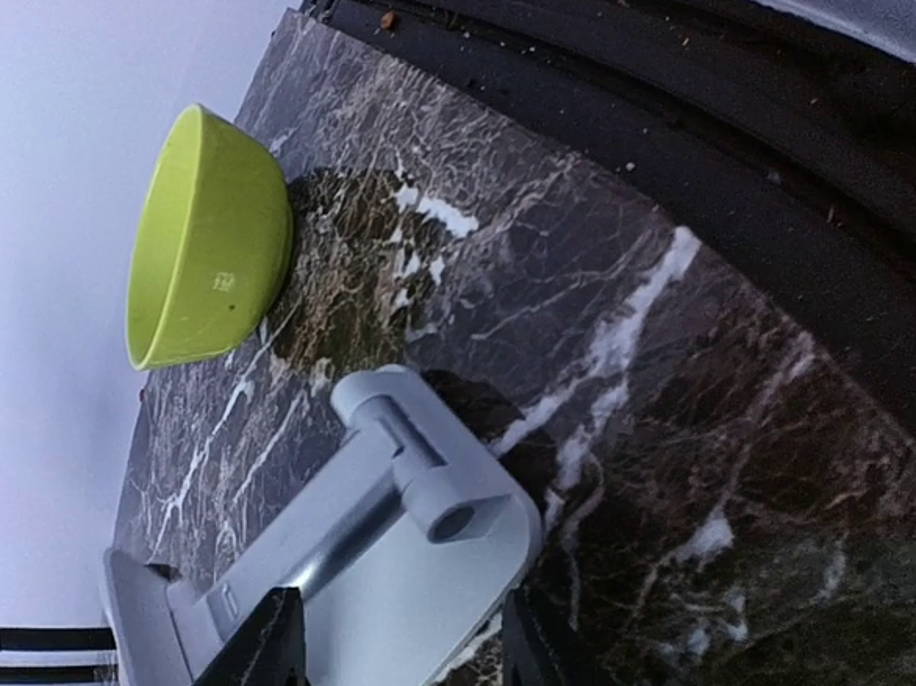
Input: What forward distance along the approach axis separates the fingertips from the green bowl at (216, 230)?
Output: About 0.106 m.
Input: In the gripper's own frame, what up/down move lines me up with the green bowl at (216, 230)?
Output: Up by 0.048 m.
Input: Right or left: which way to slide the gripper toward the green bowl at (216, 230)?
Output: Left.
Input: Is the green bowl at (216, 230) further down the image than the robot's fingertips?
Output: No.
